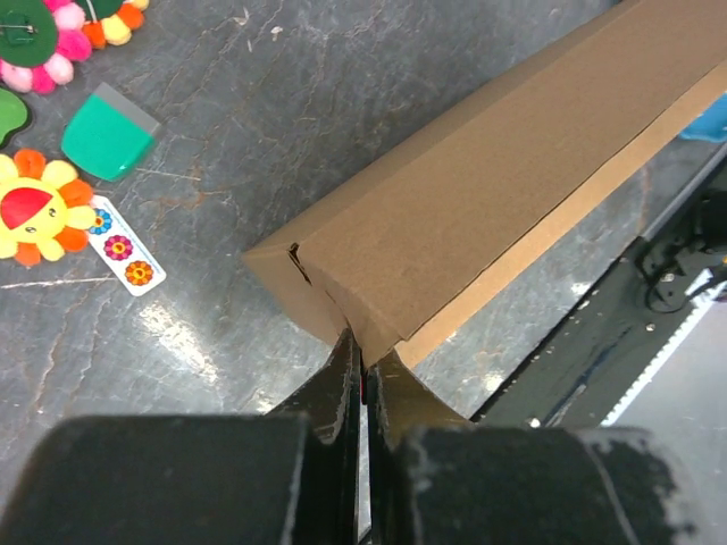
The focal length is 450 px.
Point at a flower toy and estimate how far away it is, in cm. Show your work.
Location: (47, 215)
Opposite edges: (48, 162), (48, 259)
Apparent size = 259 - 162 = 97 px
Real size: about 6.1 cm
Distance from the camera = focal length * real size / apparent size = 450 * 6.1 / 97 = 28.3 cm
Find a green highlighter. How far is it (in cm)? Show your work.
Location: (109, 135)
Opposite edges: (84, 169), (133, 104)
Apparent size = sqrt((133 - 84)^2 + (169 - 104)^2) = 81 px
Real size: about 5.1 cm
Distance from the camera = focal length * real size / apparent size = 450 * 5.1 / 81 = 28.3 cm
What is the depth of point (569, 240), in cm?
42.5
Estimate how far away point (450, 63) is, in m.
0.368
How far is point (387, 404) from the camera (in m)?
0.080
